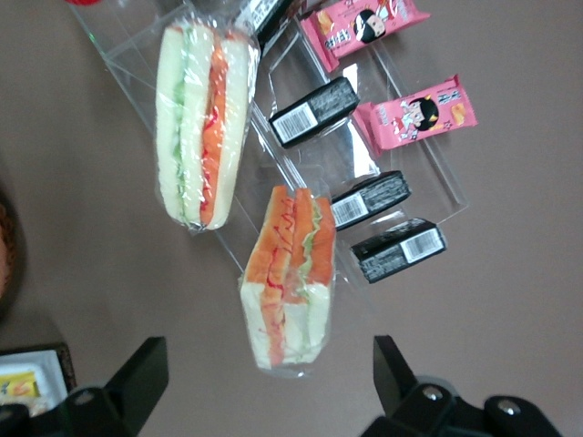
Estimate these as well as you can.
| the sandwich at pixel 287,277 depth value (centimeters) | 19.0 |
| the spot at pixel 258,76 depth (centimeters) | 40.8 |
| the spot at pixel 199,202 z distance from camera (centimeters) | 24.9 |
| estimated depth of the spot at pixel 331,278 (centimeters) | 19.1 |
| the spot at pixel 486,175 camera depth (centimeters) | 43.2 |
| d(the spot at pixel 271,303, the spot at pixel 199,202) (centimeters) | 10.0 |
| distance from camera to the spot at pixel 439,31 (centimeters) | 41.0 |
